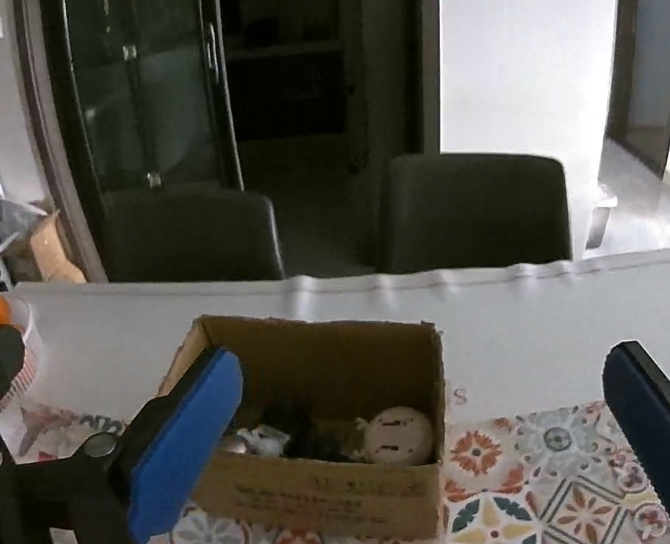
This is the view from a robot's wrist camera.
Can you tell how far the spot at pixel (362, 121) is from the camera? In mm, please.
1630 mm.

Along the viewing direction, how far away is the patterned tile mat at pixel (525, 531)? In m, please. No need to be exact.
0.35 m.

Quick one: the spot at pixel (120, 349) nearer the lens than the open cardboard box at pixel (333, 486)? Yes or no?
No.

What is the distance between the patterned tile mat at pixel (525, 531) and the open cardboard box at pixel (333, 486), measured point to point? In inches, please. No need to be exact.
8 in.

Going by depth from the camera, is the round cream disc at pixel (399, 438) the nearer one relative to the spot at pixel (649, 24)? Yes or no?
Yes.

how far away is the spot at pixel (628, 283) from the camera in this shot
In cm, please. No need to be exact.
61 cm.

